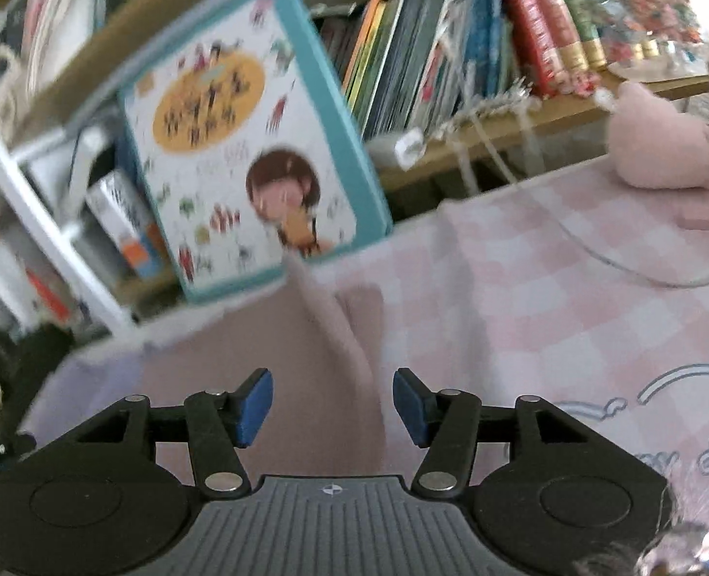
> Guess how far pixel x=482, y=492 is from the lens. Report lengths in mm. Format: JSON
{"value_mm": 52}
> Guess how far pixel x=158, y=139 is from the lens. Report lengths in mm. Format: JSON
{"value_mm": 332}
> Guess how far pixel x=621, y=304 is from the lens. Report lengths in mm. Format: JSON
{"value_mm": 161}
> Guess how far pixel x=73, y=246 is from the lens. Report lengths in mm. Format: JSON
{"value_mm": 404}
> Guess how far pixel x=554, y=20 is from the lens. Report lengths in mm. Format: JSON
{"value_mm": 309}
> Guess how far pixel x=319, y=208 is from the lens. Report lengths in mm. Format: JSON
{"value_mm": 318}
